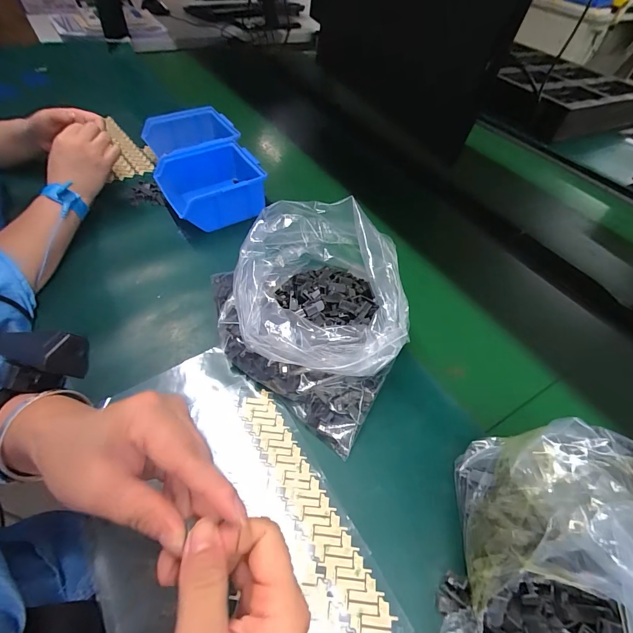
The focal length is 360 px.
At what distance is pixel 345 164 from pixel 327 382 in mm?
617

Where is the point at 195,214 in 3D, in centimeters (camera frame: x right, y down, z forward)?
(-16.9, -14.3, 50.3)

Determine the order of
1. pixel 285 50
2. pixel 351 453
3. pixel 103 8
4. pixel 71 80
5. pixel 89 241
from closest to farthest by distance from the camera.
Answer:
pixel 351 453, pixel 89 241, pixel 71 80, pixel 103 8, pixel 285 50

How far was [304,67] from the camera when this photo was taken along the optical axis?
1.037m

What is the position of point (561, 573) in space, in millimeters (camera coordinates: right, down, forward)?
(142, 149, 208)

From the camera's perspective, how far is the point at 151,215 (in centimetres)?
54.9

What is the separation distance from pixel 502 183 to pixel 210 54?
98.1 centimetres

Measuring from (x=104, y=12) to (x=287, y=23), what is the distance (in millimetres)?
601

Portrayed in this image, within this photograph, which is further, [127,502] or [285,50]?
[285,50]

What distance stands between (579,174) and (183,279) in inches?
31.39

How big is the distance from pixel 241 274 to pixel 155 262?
0.201 m

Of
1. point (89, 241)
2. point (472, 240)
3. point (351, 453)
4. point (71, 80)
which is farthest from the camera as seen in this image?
point (71, 80)

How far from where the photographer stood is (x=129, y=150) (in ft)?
2.125

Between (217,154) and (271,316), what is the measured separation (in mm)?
350

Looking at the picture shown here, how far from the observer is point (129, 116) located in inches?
28.67

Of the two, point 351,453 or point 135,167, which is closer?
point 351,453

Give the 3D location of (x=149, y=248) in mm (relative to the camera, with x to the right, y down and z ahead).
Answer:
(-236, -96, 507)

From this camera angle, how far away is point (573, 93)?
91.8 cm

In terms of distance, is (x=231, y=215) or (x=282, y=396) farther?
(x=231, y=215)

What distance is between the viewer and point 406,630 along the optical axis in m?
0.262

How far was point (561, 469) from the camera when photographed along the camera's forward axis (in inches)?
10.09

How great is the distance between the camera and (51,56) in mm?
886

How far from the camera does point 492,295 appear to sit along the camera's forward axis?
540 millimetres
